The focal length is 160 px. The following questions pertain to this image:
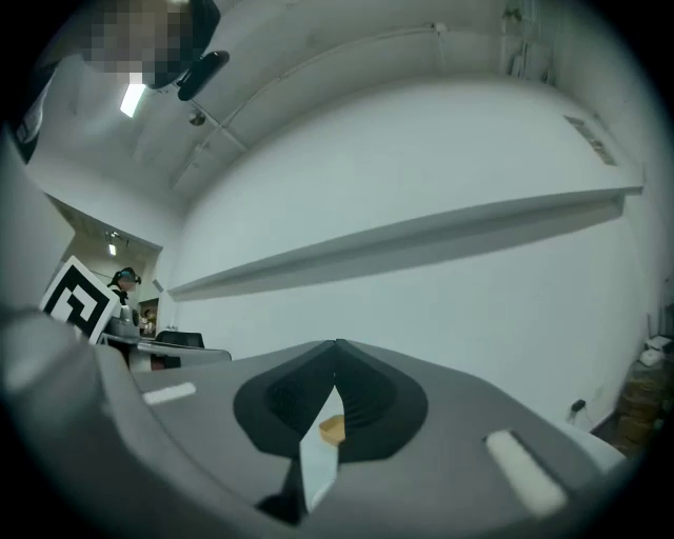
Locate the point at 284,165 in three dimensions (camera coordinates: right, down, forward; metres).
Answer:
(-0.411, -0.783, 1.086)

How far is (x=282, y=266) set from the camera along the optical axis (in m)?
1.01

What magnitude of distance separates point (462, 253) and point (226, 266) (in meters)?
1.44

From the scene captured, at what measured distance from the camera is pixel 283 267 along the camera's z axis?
1.00 m

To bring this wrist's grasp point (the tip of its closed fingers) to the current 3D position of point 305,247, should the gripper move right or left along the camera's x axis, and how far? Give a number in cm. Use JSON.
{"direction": "left", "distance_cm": 15.4}

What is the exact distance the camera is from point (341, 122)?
994 millimetres

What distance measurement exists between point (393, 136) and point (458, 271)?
2.752 ft

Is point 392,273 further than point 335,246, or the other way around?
point 335,246

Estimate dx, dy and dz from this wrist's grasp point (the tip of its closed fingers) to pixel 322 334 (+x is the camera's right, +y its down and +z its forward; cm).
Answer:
(-7.0, 29.8, 67.5)

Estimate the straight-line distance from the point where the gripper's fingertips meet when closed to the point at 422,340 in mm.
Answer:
671

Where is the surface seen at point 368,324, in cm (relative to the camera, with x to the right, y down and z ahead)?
(14.2, 27.4, 71.1)

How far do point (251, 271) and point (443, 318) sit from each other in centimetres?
118.7

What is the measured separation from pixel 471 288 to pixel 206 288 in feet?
6.91

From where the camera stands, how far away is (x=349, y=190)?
772 mm

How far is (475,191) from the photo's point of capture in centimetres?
51.9

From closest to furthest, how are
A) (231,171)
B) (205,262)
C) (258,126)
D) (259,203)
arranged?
(259,203), (205,262), (258,126), (231,171)

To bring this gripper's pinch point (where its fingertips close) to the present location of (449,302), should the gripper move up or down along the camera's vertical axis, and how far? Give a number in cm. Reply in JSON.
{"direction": "down", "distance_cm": 10.5}

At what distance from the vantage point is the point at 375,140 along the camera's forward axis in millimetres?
806

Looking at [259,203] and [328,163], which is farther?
[259,203]

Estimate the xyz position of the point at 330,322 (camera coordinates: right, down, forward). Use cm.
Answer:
(-3.8, 28.8, 78.4)

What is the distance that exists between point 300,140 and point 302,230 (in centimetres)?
94.2

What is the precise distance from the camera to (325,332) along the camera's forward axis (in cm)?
77.8

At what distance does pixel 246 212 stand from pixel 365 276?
3.355 feet

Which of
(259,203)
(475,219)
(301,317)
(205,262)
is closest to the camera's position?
(475,219)

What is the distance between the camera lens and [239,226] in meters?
1.09

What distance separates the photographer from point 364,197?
0.72 m

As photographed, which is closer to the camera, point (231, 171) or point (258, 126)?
point (258, 126)
